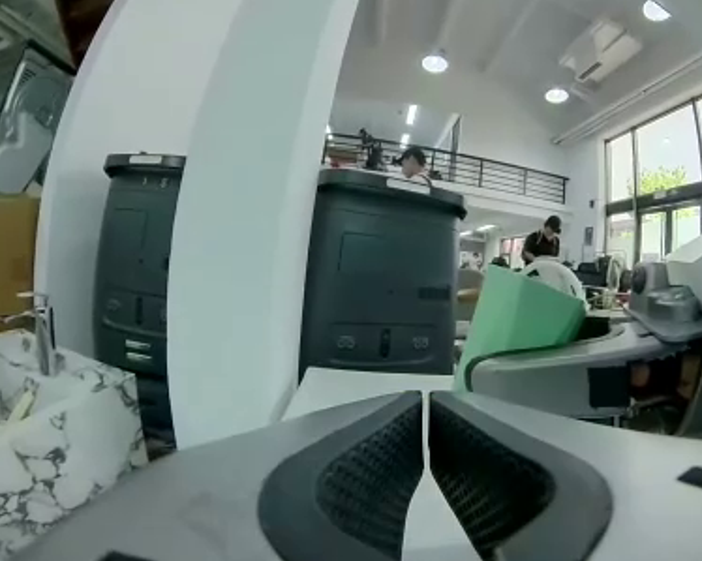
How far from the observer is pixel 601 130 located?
13.352 ft

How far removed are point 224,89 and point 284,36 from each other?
15.7 centimetres

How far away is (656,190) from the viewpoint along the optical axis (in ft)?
10.25

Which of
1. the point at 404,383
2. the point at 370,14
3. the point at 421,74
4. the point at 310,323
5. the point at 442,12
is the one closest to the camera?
the point at 404,383

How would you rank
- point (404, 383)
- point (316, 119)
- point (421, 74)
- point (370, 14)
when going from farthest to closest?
point (421, 74) > point (370, 14) > point (404, 383) > point (316, 119)

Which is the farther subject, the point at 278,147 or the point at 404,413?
the point at 278,147

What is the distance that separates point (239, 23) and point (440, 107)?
5918 mm

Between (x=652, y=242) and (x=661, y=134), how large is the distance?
83.01 inches

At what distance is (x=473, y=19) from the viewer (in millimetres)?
3476

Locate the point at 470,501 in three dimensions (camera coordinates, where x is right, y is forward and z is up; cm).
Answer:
(3.5, 7.6, -7.4)

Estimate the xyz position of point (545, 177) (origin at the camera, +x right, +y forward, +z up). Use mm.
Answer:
(4435, 5306, 2403)

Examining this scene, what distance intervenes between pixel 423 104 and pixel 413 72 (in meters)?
0.71

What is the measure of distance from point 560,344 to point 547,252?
3.63m

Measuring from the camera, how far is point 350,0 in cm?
56.2

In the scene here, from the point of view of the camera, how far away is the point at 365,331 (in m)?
0.81

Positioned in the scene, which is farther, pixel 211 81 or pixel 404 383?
pixel 404 383

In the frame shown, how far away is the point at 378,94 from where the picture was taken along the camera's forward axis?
514.5cm

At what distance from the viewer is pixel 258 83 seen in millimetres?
469

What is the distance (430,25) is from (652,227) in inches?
227.76

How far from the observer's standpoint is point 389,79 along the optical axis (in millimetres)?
4982

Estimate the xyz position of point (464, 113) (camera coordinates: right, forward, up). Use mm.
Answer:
(2297, 5100, 3591)

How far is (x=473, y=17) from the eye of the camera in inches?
135.24
